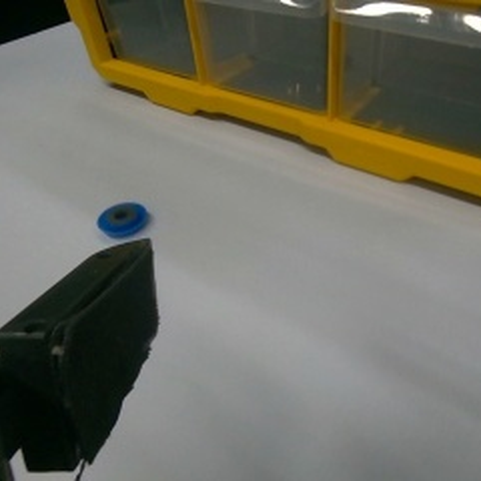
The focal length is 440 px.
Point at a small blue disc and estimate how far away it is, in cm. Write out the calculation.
Pixel: (121, 219)
Opposite edges: (102, 230), (145, 208)
Size in the image = sqrt((145 - 102)^2 + (230 - 208)^2) = 48 px
Real size ≈ 2.8 cm
Distance from the camera = focal length * real size / size in the image = 440 * 2.8 / 48 = 25.7 cm
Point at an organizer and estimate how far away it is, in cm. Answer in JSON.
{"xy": [427, 87], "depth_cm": 25.2}
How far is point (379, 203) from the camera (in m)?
0.273
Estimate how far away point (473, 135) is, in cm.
25.4
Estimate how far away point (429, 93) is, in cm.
25.4
